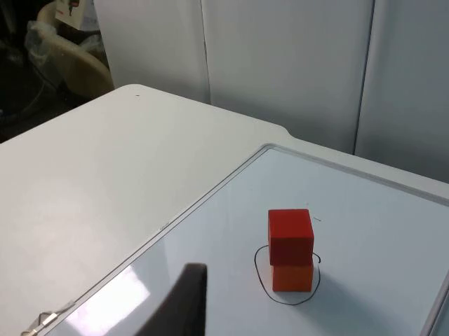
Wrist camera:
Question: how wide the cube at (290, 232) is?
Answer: It measures about 0.051 m.

